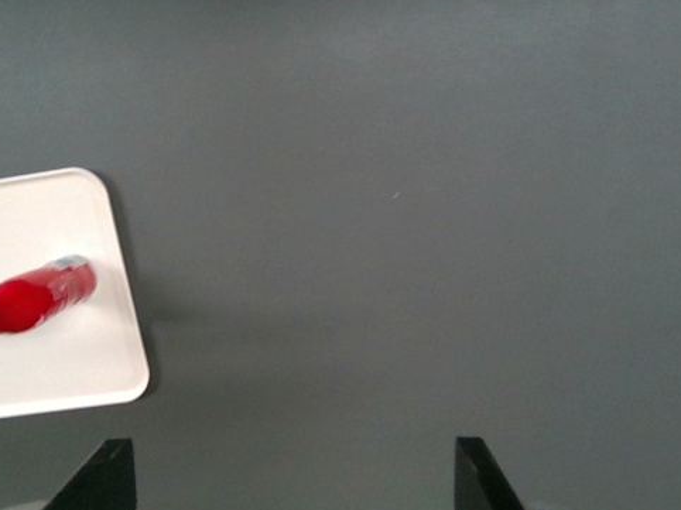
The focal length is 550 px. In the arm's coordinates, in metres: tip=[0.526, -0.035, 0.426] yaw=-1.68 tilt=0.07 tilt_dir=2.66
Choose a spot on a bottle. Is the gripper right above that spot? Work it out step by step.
Bottle: at (36, 295)
Where the gripper would land: (326, 230)
Gap right in the picture ≈ -0.262 m
Gap up in the picture ≈ -0.041 m
Picture right, in the arm's axes = (cos(yaw), sin(yaw)) = (cos(-1.68), sin(-1.68)) = (-0.109, -0.994)
Picture up, in the arm's axes = (-sin(yaw), cos(yaw)) = (0.994, -0.109)
Move = gap right × picture right + gap up × picture up = -0.262 × (-0.109, -0.994) + (-0.041) × (0.994, -0.109) = (-0.012, 0.265) m
Target = tip + move = (0.526, -0.035) + (-0.012, 0.265) = (0.514, 0.230) m
Distance to move = √((-0.012)² + 0.265²) = 0.265 m
Lined up (within 0.02 m)? 0.265 ≥ 0.02, so no
